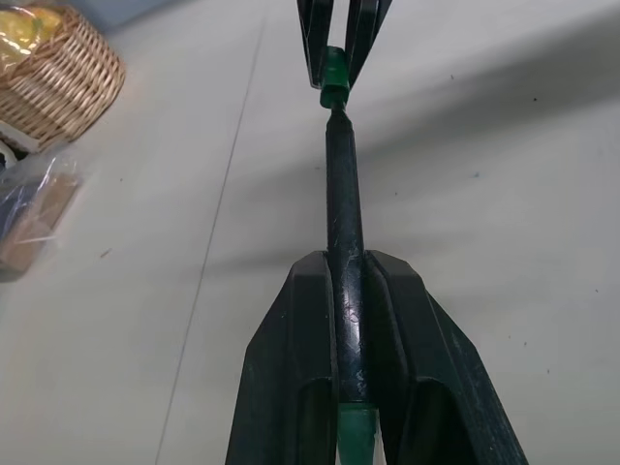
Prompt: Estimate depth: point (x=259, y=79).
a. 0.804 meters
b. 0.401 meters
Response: b. 0.401 meters

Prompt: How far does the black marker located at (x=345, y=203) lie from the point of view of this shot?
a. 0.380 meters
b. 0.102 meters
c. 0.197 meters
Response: b. 0.102 meters

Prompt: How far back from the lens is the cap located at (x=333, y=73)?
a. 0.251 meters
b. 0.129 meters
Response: b. 0.129 meters

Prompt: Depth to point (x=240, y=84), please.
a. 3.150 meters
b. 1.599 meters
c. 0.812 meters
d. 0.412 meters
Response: d. 0.412 meters

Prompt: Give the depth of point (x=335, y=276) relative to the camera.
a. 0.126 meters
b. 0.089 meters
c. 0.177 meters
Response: b. 0.089 meters

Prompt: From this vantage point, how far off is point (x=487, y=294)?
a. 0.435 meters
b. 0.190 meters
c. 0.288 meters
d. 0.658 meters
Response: b. 0.190 meters

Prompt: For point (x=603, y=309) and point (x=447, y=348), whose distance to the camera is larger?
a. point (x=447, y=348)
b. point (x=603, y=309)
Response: b. point (x=603, y=309)

